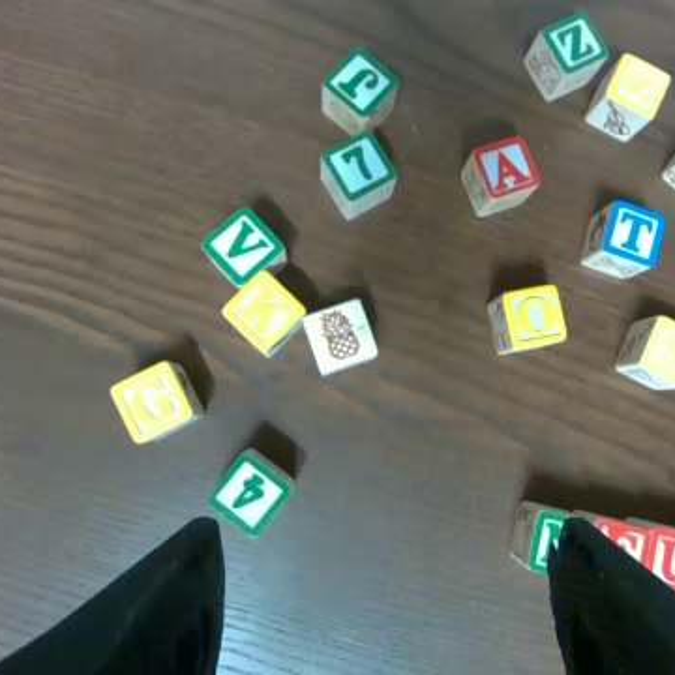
[INFO] the pineapple drawing separation from fingertips: 0.21 m
[INFO] the block at pixel [156, 396] L/R: left
[INFO] distance, fingertips to the red-edged cube at pixel [501, 179]: 0.26 m
[INFO] the yellow cube at pixel [263, 312] left/right from fingers: 0.06 m left
